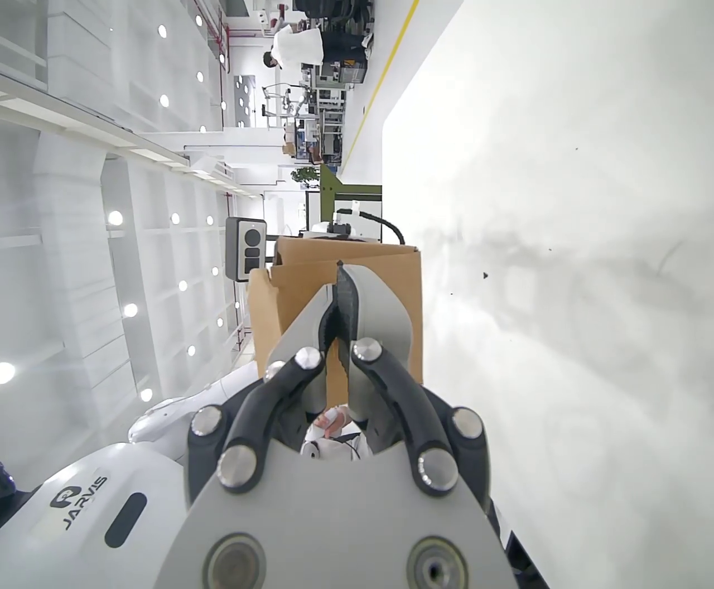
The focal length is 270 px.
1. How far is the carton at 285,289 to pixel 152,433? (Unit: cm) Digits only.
56.4
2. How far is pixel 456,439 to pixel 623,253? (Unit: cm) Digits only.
17.9
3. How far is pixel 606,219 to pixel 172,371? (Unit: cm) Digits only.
587.5
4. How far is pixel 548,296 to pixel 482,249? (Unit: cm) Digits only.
10.2
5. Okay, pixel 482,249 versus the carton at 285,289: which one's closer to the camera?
carton at 285,289
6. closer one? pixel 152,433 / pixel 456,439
pixel 456,439
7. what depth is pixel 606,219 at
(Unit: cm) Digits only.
16.5
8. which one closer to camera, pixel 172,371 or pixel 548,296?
pixel 548,296
